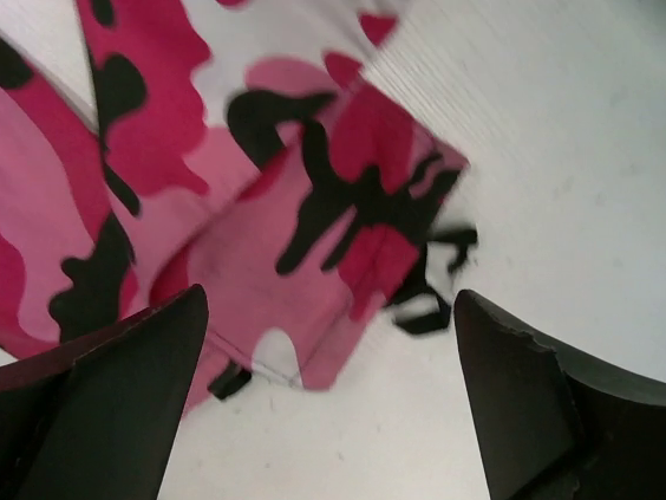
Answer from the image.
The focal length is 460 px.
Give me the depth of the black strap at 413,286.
Seen from the camera, the black strap at 413,286 lies at a depth of 297 mm.
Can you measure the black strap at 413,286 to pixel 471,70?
From the black strap at 413,286 to pixel 471,70 it is 134 mm.
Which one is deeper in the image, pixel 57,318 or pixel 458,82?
In this photo, of pixel 458,82 and pixel 57,318, the more distant one is pixel 57,318.
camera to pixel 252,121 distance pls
The distance from the camera to pixel 252,121 is 272 mm.
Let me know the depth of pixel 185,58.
The camera sees pixel 185,58 at a depth of 262 mm.
